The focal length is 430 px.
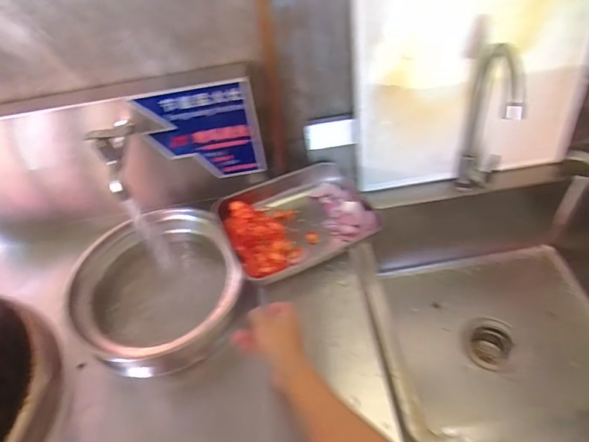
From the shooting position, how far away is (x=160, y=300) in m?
0.777

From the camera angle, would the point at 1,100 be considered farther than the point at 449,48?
Yes

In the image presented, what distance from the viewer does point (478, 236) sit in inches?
39.15

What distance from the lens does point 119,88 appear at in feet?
2.558

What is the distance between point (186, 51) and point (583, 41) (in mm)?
648

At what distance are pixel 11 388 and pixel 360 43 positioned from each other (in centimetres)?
73.4

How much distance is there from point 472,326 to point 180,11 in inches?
31.01

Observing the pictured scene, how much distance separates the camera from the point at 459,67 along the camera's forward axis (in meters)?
0.714

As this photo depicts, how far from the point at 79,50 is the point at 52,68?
0.183 feet

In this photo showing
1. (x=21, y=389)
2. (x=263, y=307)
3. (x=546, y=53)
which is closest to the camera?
(x=263, y=307)

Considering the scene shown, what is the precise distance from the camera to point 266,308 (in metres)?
0.566

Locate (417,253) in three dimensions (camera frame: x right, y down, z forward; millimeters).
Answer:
(291, 78, 1033)

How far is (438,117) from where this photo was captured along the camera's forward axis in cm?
77.4

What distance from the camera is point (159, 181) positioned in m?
1.023

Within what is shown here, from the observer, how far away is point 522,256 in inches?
37.18

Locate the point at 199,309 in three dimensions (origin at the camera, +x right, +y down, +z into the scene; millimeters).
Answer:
(-172, 161, 791)

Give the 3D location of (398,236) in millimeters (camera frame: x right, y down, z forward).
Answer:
(251, 36, 1048)

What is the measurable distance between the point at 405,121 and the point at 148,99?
1.465ft

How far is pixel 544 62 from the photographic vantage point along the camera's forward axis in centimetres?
71.8

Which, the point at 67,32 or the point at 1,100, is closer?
the point at 67,32

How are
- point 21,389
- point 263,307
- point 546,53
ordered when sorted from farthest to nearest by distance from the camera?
1. point 546,53
2. point 21,389
3. point 263,307

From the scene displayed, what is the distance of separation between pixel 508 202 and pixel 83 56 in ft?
2.921

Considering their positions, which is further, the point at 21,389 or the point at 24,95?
the point at 24,95
